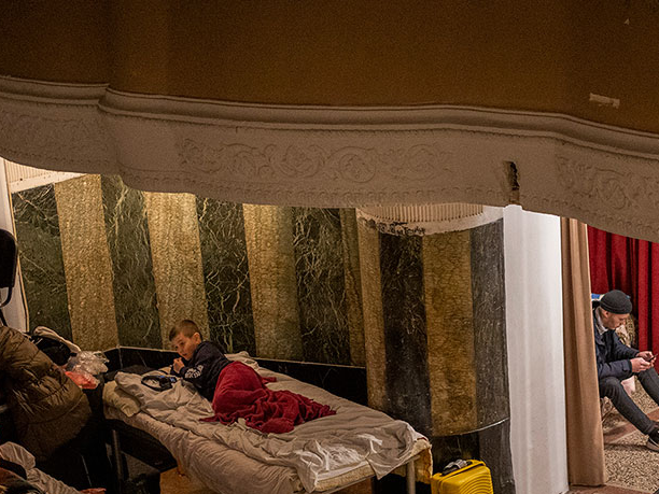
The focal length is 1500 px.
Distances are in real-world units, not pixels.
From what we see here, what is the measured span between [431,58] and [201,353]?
4.69 meters

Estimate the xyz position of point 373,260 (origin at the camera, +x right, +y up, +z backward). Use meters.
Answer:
(0.29, -0.09, -10.10)

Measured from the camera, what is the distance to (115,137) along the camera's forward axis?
24.1ft

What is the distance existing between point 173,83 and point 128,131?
374 millimetres

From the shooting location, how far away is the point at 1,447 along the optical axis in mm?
9558

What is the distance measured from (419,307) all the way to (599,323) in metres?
2.82

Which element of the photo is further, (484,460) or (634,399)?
(634,399)

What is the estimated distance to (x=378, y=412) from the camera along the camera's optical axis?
10.1 metres

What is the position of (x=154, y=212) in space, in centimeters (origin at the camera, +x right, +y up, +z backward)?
(-130, 25, -1152)

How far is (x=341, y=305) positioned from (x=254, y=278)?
0.76 m

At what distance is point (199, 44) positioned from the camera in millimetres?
6908

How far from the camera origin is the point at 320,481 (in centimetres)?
933

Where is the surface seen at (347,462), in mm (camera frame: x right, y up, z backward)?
(109, -1365, -9502)

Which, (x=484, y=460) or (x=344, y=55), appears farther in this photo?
(x=484, y=460)

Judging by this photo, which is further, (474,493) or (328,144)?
(474,493)

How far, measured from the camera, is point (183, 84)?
7.01 metres

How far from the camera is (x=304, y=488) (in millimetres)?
9245

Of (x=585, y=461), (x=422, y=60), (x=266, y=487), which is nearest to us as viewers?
(x=422, y=60)

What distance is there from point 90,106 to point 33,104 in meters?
0.40

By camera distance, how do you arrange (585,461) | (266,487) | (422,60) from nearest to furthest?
1. (422,60)
2. (266,487)
3. (585,461)

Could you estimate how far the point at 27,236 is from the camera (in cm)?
1114

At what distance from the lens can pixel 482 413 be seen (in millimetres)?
10107

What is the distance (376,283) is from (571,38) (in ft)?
13.9
